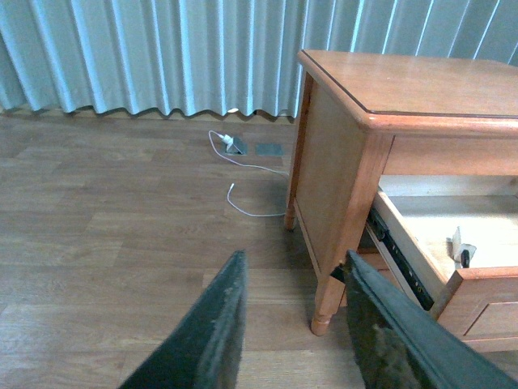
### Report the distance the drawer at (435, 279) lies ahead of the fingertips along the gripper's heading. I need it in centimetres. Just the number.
18.1

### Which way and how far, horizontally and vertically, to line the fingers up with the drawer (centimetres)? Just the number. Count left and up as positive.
(-18.4, -18.4)

